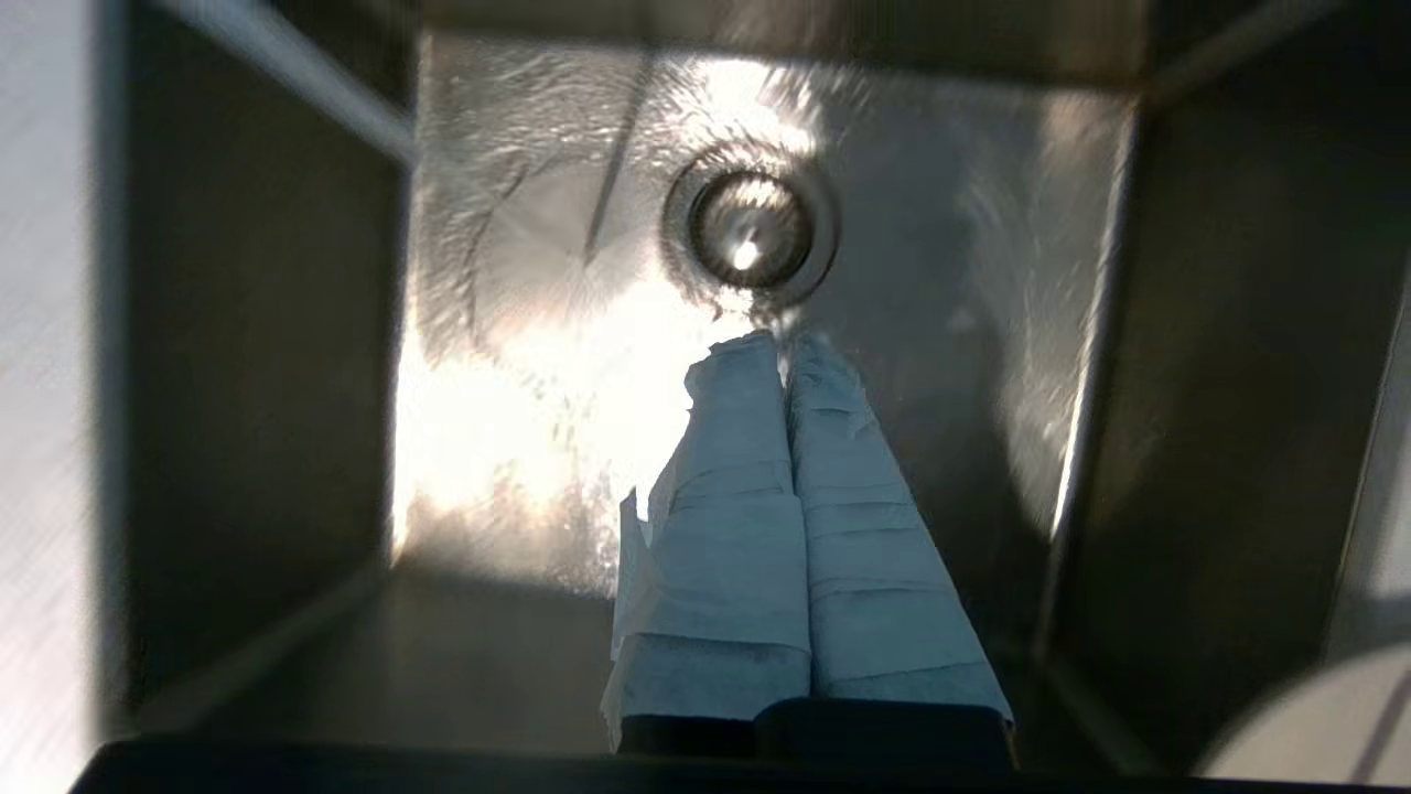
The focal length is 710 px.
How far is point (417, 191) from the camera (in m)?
0.493
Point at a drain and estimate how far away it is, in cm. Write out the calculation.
Position in the image: (752, 229)
Edges: (667, 204), (835, 246)
Size in the image = sqrt((835 - 667)^2 + (246 - 204)^2) = 173 px
Actual size: about 11.8 cm
Depth = focal length * actual size / size in the image = 710 * 11.8 / 173 = 48.4 cm
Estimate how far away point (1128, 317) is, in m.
0.440
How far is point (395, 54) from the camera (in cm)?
46.0
